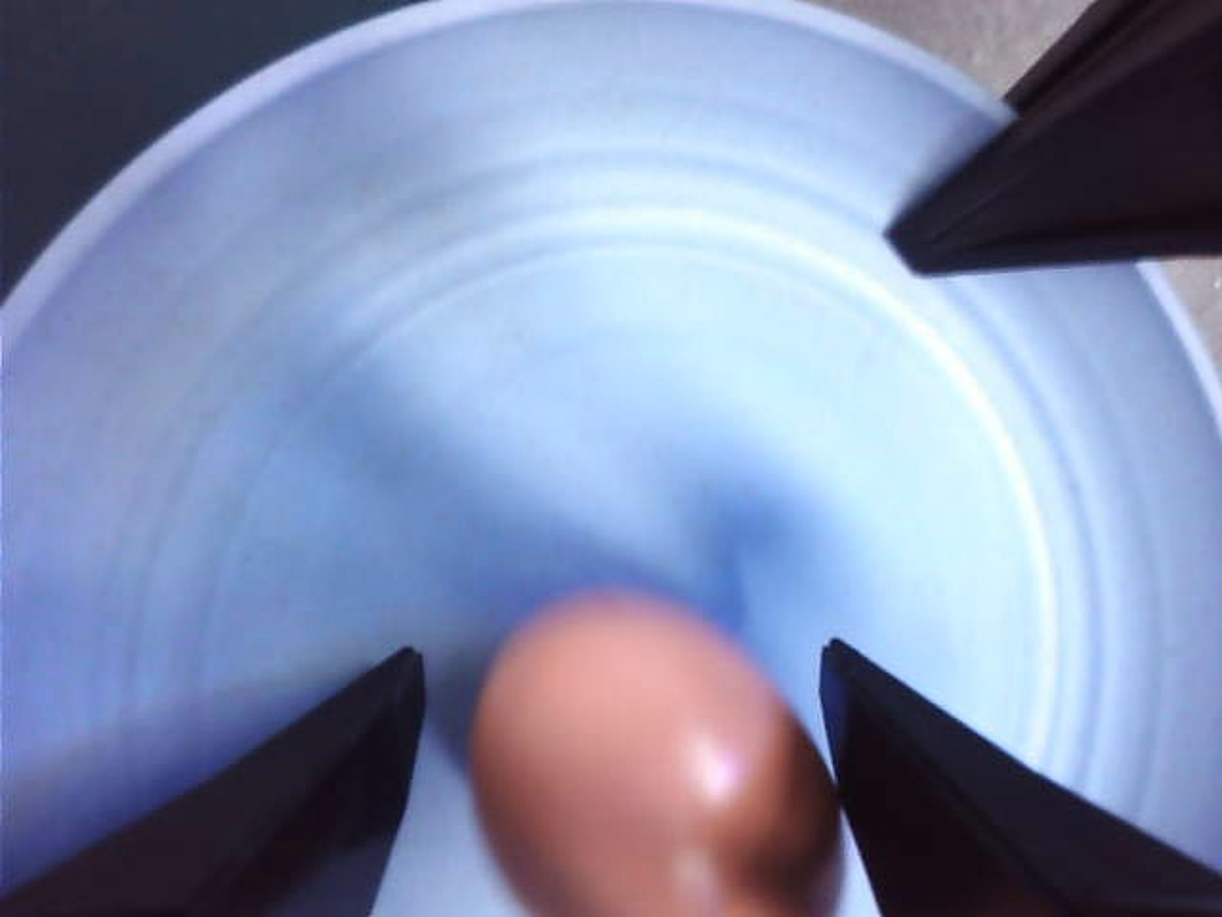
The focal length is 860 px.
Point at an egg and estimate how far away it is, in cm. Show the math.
Position in the image: (652, 782)
Edges: (470, 754), (818, 754)
Apparent size = 818 - 470 = 348 px
Real size: about 4.5 cm
Depth = focal length * real size / apparent size = 860 * 4.5 / 348 = 11.1 cm
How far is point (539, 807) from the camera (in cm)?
10.6
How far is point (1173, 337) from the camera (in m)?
0.148
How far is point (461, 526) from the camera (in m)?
0.140
